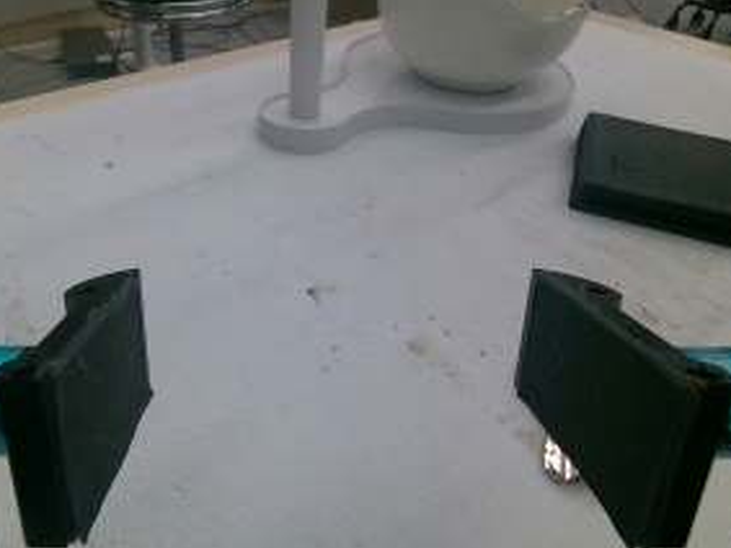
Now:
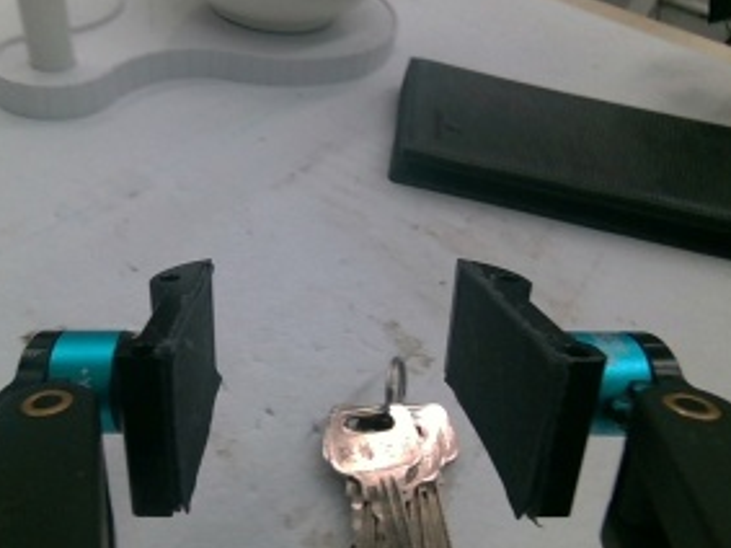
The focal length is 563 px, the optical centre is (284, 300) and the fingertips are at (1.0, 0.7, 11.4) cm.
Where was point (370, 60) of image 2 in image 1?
[550, 115]
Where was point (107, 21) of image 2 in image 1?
[339, 83]
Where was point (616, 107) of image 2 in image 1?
out of view
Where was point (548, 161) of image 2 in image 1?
[718, 196]
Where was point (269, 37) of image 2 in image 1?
[464, 96]
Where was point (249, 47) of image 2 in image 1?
[448, 104]
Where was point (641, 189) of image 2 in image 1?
out of view
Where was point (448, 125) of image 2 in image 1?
[623, 165]
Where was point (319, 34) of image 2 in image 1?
[505, 94]
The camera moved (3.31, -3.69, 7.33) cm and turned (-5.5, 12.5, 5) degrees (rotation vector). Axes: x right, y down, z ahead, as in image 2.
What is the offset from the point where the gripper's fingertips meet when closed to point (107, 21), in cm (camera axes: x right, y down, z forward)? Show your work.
Match in image 1: (339, 83)
Lens distortion: small
Corrected for the turn = (339, 83) rotated by (5.5, -12.5, -5) degrees = (193, 18)
Disparity in x = 193 − 107 = 86 px
Pixels from centre = 193 − 284 = -91 px
Depth = (focal length × move right − pixels from centre × move ahead) / disparity = (563 × 3.31 − (-91) × 7.33) / 86 = (1863.53 − (-667.03)) / 86 = 2530.56 / 86 = 29.4 cm
Right of the camera ≈ -9.4 cm
Down from the camera ≈ -14.7 cm
From the fingertips = (right, down, depth) − fingertips = (-9.4, -14.7, 29.4) − (1.0, 0.7, 11.4) = (-10.4, -15.4, 18.0) cm
If I closed now, would that point be between the fingertips? no
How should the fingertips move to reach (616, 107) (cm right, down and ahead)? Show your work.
Match in image 1: out of view, so can't triangulate
Estimated depth ≈ 28.3 cm
Right of the camera = (x − centre x) × depth / focal length = (616 − 284) × 28.3 / 563 = 16.7 cm
Down from the camera = (y − centre y) × depth / focal length = (107 − 300) × 28.3 / 563 = -9.7 cm
From the fingertips = (right, down, depth) − fingertips = (16.7, -9.7, 28.3) − (1.0, 0.7, 11.4) = (15.7, -10.4, 16.9) cm
If I closed now, would that point be between the fingertips? no
